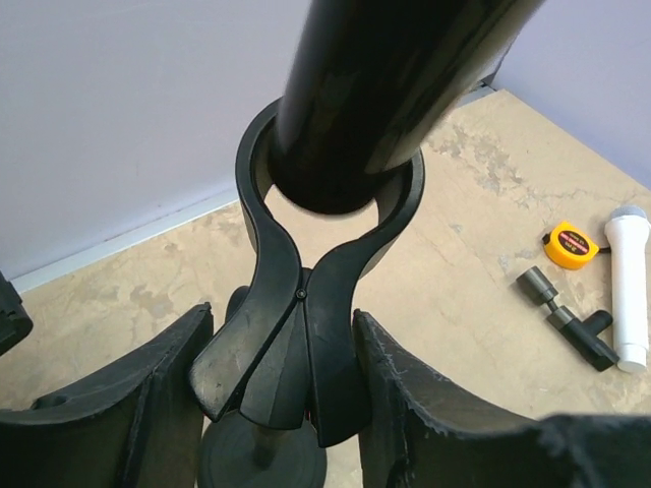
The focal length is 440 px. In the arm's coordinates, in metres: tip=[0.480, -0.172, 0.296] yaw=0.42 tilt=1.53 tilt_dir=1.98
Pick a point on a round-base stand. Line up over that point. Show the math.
Round-base stand: at (255, 456)
Going straight down, the gripper lands at: (285, 319)
Gap right in the picture ~ -0.008 m
Gap up in the picture ~ 0.018 m (as if seen from straight overhead; perspective puts the point's pixel below the landing spot)
Picture right, in the arm's axes = (cos(yaw), sin(yaw)) = (cos(0.42), sin(0.42)) = (0.913, 0.408)
Picture up, in the arm's axes = (-sin(yaw), cos(yaw)) = (-0.408, 0.913)
Move = gap right * picture right + gap up * picture up = -0.008 * (0.913, 0.408) + 0.018 * (-0.408, 0.913) = (-0.015, 0.013) m
New position = tip + move = (0.480, -0.172) + (-0.015, 0.013) = (0.465, -0.159) m
Distance to move = sqrt((-0.015)**2 + 0.013**2) = 0.01985 m
Lined up before moving (within 0.02 m)? 0.01985 < 0.02, so yes
